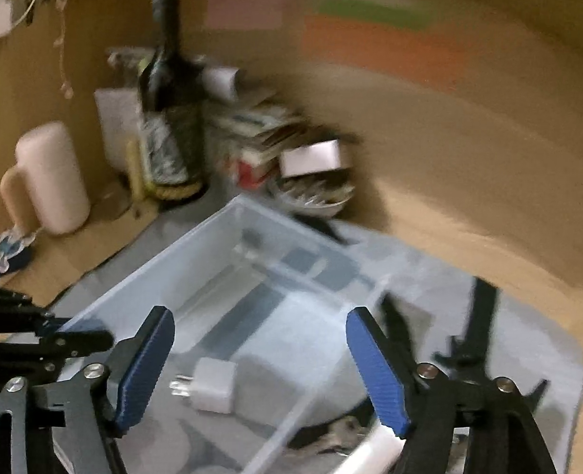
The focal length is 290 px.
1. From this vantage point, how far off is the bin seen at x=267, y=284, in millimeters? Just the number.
300
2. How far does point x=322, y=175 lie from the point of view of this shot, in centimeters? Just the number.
37.3
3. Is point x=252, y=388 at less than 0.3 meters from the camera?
Yes
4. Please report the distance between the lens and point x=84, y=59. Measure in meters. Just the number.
0.285
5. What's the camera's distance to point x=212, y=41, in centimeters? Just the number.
38.6
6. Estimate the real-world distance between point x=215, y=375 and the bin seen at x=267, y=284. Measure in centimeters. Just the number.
12.6
